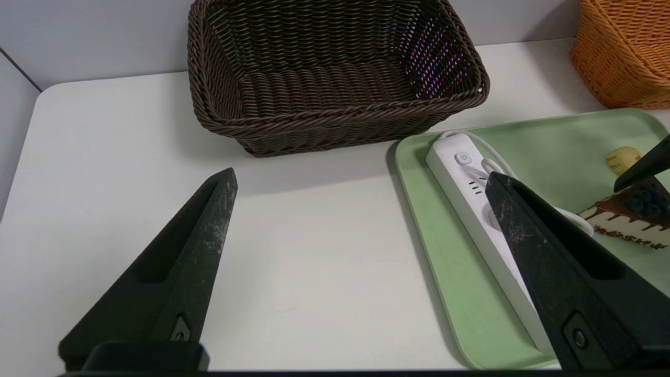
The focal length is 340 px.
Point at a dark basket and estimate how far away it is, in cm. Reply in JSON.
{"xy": [322, 75], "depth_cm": 46.0}
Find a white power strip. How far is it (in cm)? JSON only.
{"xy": [454, 157], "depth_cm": 37.9}
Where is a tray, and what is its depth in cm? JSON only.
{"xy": [555, 148], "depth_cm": 43.3}
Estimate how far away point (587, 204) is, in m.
0.395
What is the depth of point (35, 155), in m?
0.387
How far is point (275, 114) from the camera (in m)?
0.421
